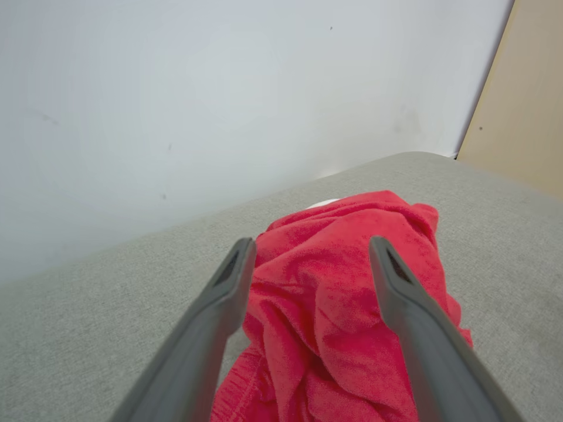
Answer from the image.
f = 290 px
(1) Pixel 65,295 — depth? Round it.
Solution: Roughly 25 cm from the viewpoint.
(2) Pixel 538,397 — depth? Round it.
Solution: Roughly 18 cm from the viewpoint.
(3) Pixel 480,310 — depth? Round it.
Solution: Roughly 24 cm from the viewpoint.
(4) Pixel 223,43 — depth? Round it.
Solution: Roughly 47 cm from the viewpoint.
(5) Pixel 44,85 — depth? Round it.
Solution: Roughly 38 cm from the viewpoint.
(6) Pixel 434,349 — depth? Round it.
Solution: Roughly 6 cm from the viewpoint.
